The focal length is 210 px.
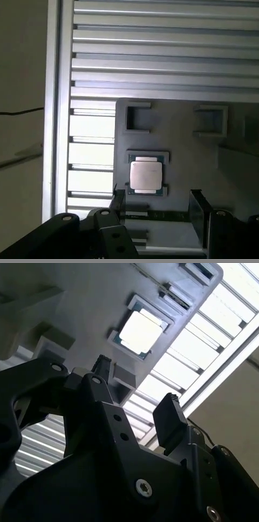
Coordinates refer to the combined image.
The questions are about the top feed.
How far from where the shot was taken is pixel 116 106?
0.299 m

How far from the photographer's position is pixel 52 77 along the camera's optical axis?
1.008 feet

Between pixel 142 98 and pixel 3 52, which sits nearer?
pixel 142 98

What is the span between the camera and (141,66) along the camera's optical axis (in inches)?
11.79

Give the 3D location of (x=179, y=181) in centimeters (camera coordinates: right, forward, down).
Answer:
(7.0, 29.3, 7.2)

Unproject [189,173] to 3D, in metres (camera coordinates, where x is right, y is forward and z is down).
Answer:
(0.083, 0.291, 0.061)

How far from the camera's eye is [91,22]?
0.995ft

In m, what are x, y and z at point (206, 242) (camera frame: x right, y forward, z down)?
(0.041, 0.110, 0.060)

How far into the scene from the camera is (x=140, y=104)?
0.260m

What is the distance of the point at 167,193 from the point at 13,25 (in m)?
1.274

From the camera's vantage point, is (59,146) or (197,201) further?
(59,146)

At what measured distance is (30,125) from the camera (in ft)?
3.838

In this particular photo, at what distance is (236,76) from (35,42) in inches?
45.33

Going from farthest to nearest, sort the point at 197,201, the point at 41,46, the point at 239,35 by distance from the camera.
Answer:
the point at 41,46 → the point at 239,35 → the point at 197,201

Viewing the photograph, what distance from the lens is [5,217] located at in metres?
1.197

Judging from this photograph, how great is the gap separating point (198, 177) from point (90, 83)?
0.662 ft

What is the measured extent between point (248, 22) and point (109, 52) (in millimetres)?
197

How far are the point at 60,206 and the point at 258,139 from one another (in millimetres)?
282

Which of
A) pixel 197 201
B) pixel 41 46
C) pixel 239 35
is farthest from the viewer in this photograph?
pixel 41 46

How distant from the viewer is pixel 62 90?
1.010ft

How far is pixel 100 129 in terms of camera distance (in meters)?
0.306

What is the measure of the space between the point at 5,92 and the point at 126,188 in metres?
1.138
